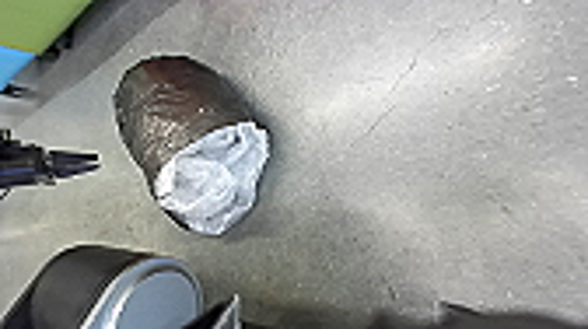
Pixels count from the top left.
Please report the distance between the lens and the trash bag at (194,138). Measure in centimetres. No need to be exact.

54

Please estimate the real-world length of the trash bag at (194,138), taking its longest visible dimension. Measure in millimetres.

372

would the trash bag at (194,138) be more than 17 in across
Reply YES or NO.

NO

